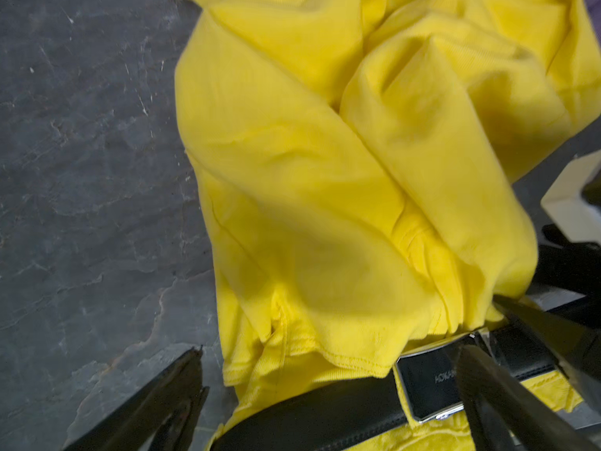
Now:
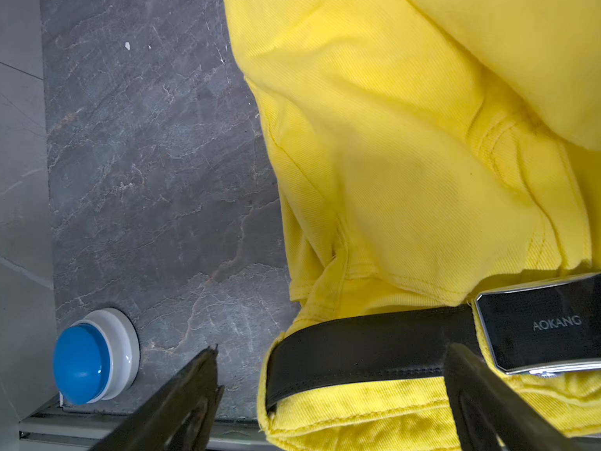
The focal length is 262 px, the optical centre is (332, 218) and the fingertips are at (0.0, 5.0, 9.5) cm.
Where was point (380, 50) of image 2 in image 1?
[337, 170]
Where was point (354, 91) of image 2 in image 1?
[314, 201]
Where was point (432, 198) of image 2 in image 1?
[370, 289]
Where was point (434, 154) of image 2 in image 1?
[376, 258]
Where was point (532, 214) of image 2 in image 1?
[433, 296]
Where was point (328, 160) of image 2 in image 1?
[276, 245]
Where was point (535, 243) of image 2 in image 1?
[434, 317]
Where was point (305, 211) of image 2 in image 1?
[248, 292]
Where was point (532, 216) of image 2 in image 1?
[433, 298]
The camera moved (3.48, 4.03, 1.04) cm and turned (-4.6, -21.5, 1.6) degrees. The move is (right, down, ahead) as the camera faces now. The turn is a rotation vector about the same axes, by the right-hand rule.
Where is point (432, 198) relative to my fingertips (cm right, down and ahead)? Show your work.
Match in image 1: (370, 289)
Lens distortion: small, but non-square pixels can throw off triangulation
Estimated depth ≈ 15.0 cm
Right of the camera = (x - centre x) * depth / focal length = (432 - 332) * 15.0 / 262 = 5.7 cm
Down from the camera = (y - centre y) * depth / focal length = (198 - 218) * 15.0 / 262 = -1.1 cm
Offset = (right, down, depth) - fingertips = (5.7, -1.1, 15.0) - (0.0, 5.0, 9.5) = (5.7, -6.1, 5.5) cm
Between the fingers? no
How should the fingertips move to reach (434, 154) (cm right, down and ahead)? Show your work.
Match in image 1: (376, 258)
Lens distortion: small, but non-square pixels can throw off triangulation
Estimated depth ≈ 14.8 cm
Right of the camera ≈ 5.8 cm
Down from the camera ≈ -3.4 cm
Offset = (right, down, depth) - fingertips = (5.8, -3.4, 14.8) - (0.0, 5.0, 9.5) = (5.8, -8.4, 5.3) cm
Between the fingers? no
